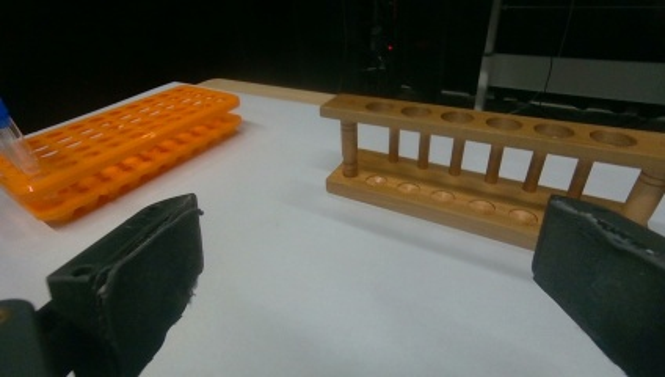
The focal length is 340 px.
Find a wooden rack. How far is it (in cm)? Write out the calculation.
Pixel: (488, 204)
Edge pixels: (481, 234), (497, 113)
Apparent size = sqrt((497 - 481)^2 + (234 - 113)^2) = 122 px
Real size: about 9.1 cm
Depth = focal length * real size / apparent size = 340 * 9.1 / 122 = 25.4 cm
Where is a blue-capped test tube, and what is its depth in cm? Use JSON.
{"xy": [25, 157], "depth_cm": 28.2}
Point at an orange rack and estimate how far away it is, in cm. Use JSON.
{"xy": [102, 153], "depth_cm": 32.6}
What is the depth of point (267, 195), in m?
0.329
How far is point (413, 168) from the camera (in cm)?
32.0
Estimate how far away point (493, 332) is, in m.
0.197
